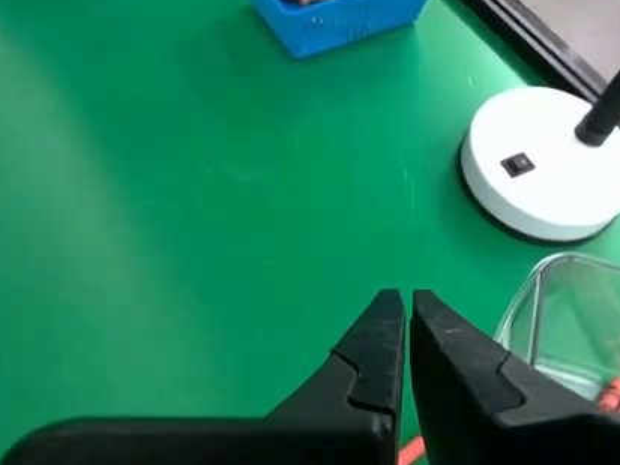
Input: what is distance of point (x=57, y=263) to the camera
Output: 12.7 inches
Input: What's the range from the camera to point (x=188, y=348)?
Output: 11.6 inches
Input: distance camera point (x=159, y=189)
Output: 13.8 inches
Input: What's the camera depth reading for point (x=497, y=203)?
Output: 12.5 inches
